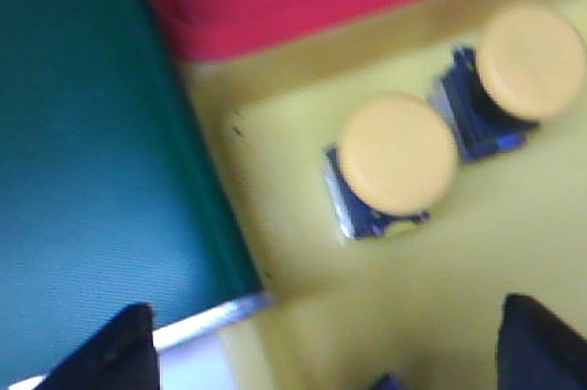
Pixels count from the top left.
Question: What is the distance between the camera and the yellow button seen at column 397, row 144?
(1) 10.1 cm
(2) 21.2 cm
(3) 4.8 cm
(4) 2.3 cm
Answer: 2

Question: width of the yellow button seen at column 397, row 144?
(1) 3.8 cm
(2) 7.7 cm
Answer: 1

